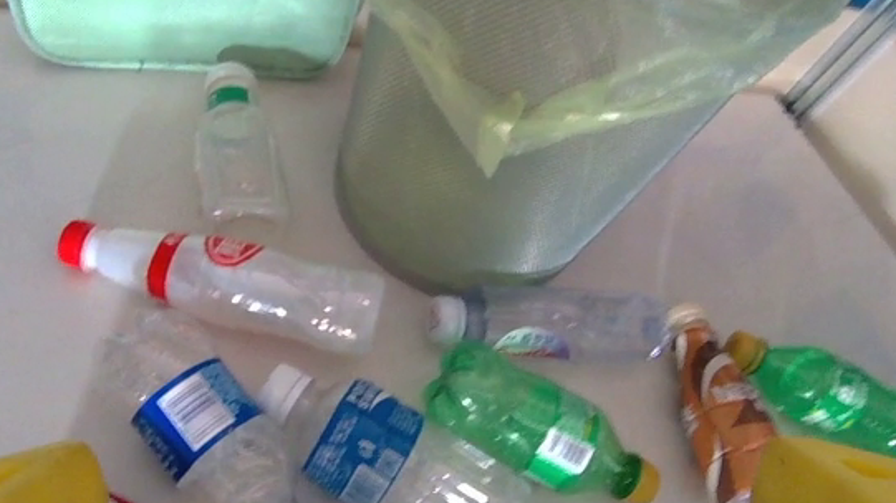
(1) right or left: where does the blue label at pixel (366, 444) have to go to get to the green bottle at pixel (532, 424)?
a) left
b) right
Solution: b
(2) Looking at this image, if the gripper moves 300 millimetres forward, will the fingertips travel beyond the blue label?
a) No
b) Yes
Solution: b
